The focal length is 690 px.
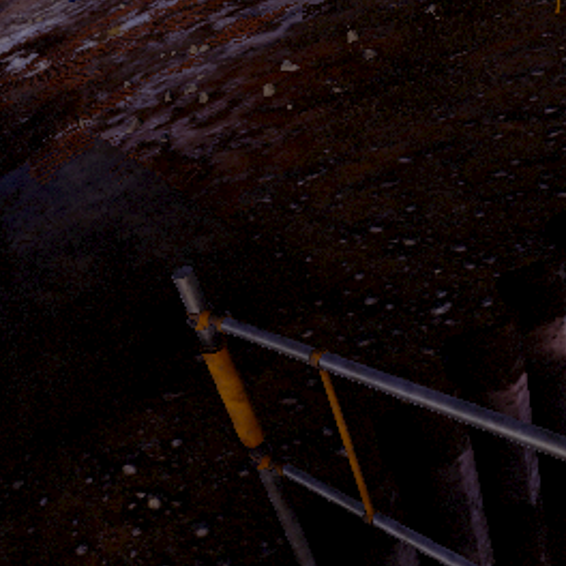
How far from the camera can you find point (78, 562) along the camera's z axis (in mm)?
2728

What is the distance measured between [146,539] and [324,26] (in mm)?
6259

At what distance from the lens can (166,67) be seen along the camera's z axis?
8.35m

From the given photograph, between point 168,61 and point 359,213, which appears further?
point 168,61

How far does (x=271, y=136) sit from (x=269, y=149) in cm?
24

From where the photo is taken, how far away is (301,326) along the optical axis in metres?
3.67

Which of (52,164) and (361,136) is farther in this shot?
(52,164)

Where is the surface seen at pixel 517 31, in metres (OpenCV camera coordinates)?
(1.84, -2.08, 6.05)

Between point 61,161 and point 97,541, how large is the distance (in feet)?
15.4

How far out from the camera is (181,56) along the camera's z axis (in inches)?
333

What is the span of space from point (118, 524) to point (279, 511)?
1.16 metres

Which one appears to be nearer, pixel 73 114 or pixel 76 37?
pixel 73 114

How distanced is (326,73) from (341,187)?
2.21m

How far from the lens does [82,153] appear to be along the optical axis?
662 cm

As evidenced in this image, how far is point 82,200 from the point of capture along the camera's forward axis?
18.5ft

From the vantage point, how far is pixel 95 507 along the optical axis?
295 centimetres

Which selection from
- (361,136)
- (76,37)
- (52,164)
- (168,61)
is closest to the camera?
(361,136)

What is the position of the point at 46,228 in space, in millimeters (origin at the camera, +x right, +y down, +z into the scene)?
(-1973, -459, 5378)

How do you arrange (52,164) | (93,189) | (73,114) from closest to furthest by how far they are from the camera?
(93,189) → (52,164) → (73,114)

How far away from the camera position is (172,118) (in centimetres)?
671

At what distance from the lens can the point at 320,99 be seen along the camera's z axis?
5905mm

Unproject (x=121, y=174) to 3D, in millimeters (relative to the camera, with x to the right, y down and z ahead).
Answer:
(-1450, -958, 5831)

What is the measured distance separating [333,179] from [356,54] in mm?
2292
